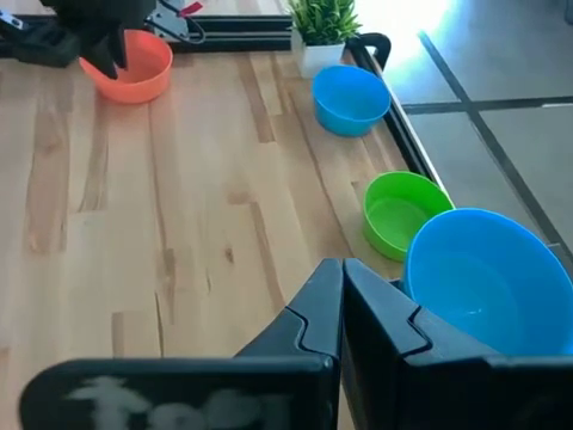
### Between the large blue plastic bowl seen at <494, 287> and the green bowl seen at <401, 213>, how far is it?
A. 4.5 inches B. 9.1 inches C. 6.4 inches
B

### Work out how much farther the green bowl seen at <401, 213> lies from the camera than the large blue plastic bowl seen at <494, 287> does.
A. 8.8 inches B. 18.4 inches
A

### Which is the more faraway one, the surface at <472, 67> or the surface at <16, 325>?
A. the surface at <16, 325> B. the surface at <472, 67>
B

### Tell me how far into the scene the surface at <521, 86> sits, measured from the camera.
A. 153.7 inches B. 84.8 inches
B

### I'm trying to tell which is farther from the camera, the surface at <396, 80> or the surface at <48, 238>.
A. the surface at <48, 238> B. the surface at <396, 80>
B

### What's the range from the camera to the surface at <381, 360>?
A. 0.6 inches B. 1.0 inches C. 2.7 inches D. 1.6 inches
C

